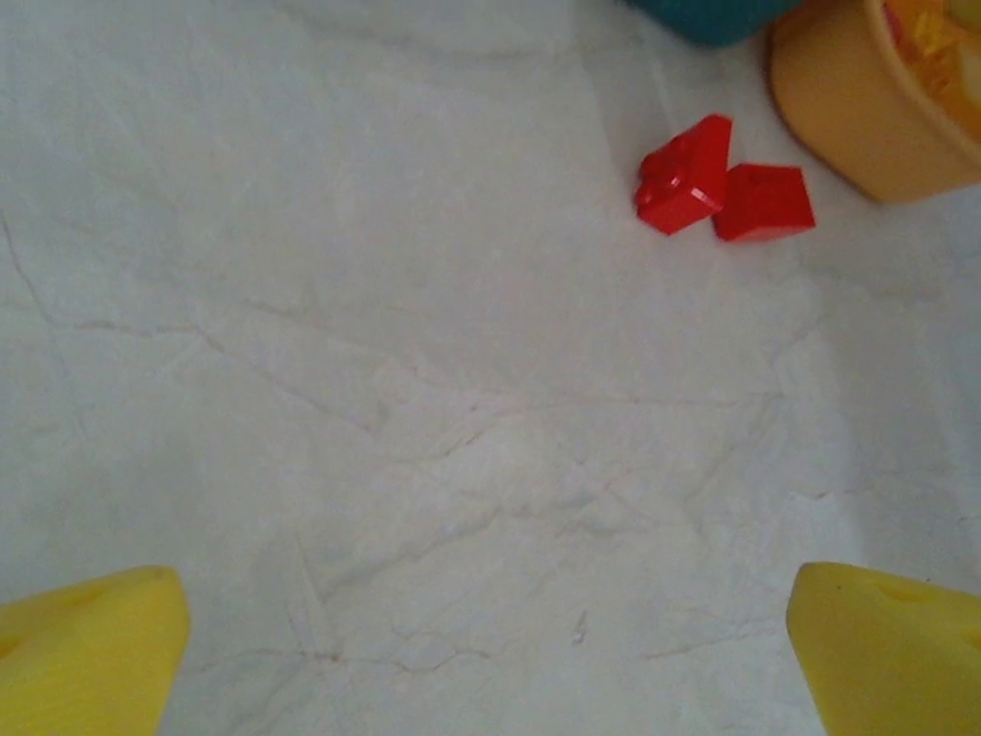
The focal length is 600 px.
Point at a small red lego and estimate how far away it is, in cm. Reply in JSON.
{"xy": [768, 206], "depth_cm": 27.9}
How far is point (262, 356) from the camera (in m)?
0.179
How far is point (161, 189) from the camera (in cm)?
17.4
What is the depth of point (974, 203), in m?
0.450
